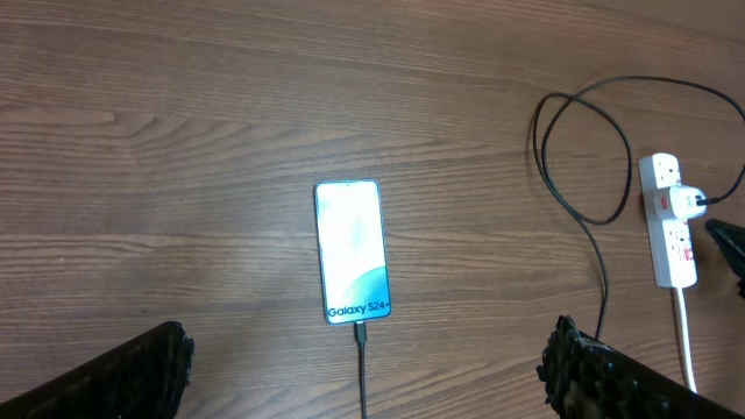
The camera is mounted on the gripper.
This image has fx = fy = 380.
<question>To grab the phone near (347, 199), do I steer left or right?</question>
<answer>Left, judging by the image.</answer>
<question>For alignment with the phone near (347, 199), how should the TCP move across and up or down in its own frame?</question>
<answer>Go 1.2 in left and 4.2 in down.</answer>
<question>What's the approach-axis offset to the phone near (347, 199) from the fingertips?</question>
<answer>I'd say 12.7 in.</answer>
